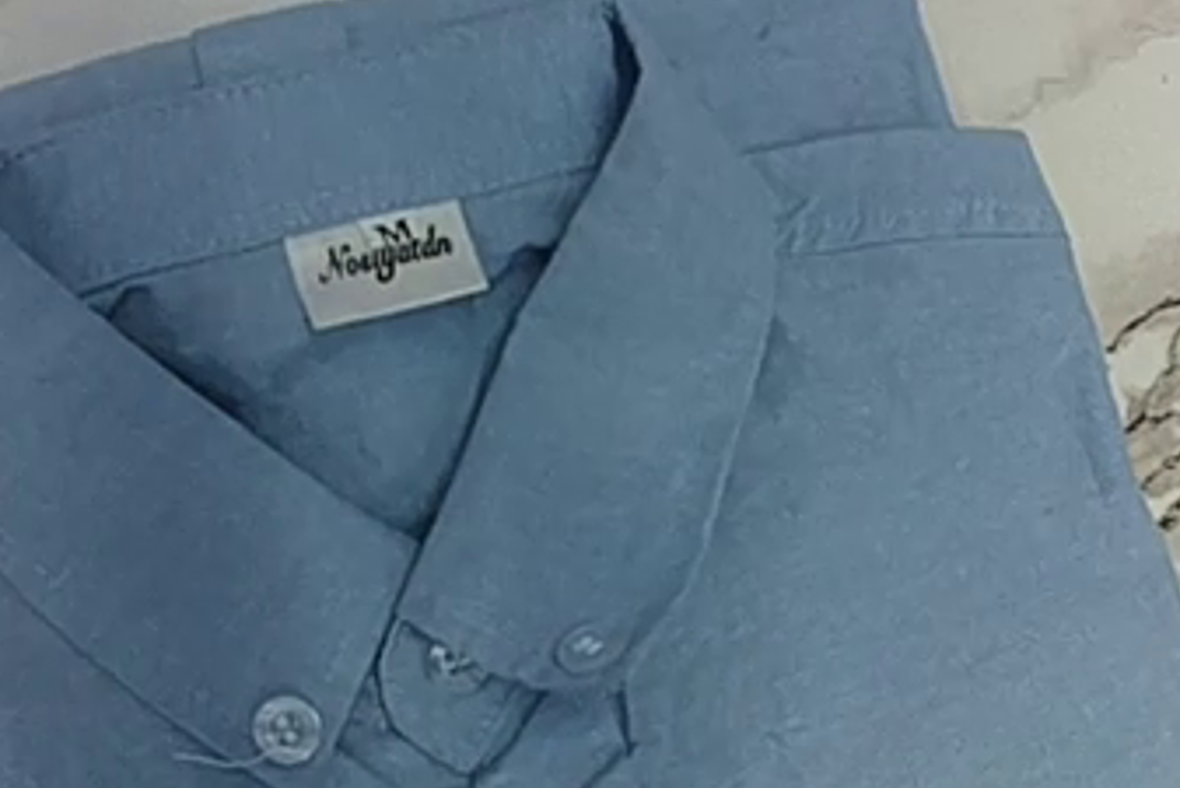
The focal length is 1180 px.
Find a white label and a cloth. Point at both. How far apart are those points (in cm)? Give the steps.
White label: pixel (411, 257), depth ≈ 20.3 cm
Cloth: pixel (709, 569), depth ≈ 21.1 cm
Gap across the image ≈ 7.7 cm
Depth gap = 21.1 - 20.3 = 0.8 cm
Total distance = sqrt(gap across the image^2 + depth gap^2) = sqrt(7.7^2 + 0.8^2) = 7.7 cm
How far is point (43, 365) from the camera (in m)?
0.17
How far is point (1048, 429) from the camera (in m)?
0.24
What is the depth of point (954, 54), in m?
0.28
